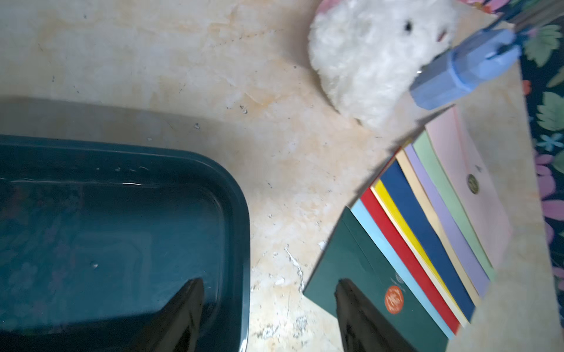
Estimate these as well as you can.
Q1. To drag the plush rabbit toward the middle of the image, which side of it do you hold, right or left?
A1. Left.

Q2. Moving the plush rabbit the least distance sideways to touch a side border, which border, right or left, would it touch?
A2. Right.

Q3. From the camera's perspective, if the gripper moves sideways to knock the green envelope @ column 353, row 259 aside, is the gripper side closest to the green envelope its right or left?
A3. Right.

